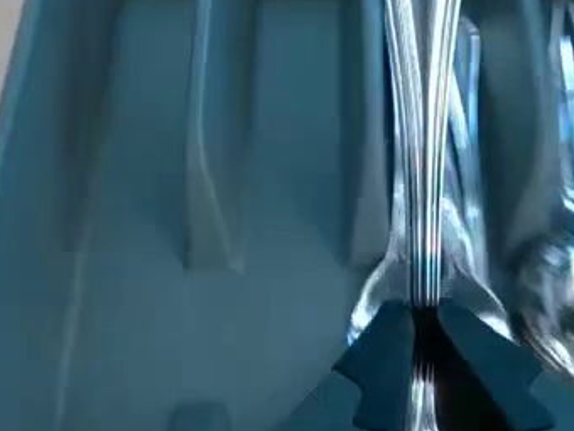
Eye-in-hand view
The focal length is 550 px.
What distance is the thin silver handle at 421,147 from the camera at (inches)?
The camera is 4.0in from the thin silver handle at 421,147.

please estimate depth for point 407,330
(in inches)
Depth: 3.3in.

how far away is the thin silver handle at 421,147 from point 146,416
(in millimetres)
The distance is about 147mm.

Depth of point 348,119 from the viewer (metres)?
0.231m, roughly.

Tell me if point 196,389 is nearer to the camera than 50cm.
Yep.

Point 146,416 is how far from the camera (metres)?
I'd say 0.198m.

